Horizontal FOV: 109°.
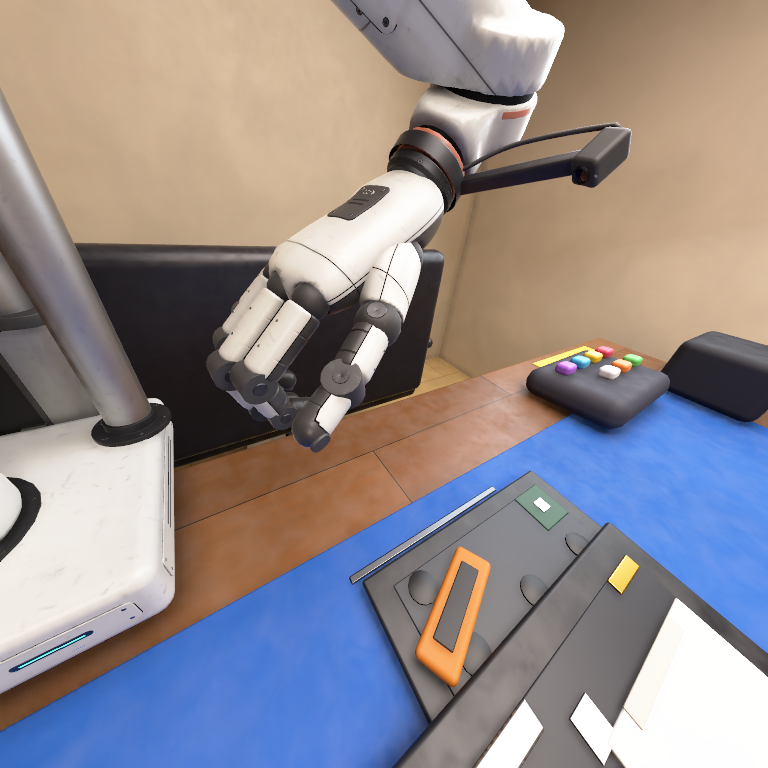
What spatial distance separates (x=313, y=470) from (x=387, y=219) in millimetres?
424

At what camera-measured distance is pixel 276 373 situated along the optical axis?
17.2cm

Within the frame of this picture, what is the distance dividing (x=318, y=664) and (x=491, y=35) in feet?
1.757

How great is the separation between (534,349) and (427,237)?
1862 mm

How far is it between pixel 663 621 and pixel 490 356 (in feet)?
6.287

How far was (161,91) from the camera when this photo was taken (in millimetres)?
980

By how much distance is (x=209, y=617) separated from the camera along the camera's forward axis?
302 mm

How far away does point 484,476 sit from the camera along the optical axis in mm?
501

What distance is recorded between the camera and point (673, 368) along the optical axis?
0.804 metres

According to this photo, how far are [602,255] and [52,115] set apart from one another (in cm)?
226.0

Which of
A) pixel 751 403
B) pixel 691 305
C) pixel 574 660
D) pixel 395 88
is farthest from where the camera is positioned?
pixel 395 88

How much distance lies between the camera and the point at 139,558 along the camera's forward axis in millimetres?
264

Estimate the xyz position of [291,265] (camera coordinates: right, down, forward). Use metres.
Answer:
(-0.059, -0.075, 0.174)

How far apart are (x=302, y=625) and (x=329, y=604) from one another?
33mm

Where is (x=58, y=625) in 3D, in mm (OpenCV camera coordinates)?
(-271, 201, 228)

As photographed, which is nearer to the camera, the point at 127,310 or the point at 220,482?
the point at 220,482

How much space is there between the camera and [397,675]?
0.914 ft

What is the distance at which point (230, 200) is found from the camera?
1.230 m

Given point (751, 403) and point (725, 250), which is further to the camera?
point (725, 250)

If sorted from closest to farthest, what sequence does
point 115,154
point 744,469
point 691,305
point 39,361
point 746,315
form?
point 39,361 → point 744,469 → point 115,154 → point 746,315 → point 691,305

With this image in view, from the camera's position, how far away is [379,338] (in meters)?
0.169

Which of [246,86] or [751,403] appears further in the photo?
[246,86]

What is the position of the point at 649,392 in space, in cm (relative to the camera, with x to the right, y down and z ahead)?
(64.8, 2.1, 66.7)
